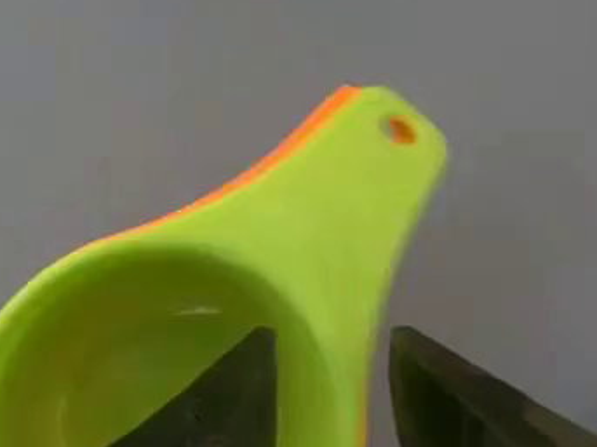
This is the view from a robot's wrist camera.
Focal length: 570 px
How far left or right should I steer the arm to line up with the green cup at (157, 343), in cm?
left by 4.1 centimeters
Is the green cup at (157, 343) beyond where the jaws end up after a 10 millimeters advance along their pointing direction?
yes
